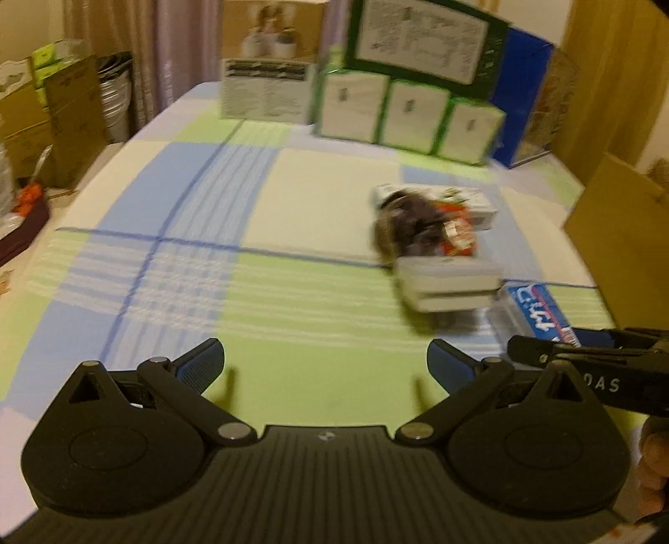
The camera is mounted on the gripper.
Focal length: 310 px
From the viewpoint of this photo, pixel (x=464, y=304) is 181 millimetres away.
Out of pixel (x=177, y=230) and pixel (x=126, y=157), the one further from the camera is pixel (x=126, y=157).
Taking depth into account, pixel (x=464, y=304) and pixel (x=472, y=127) are 295 millimetres apart.
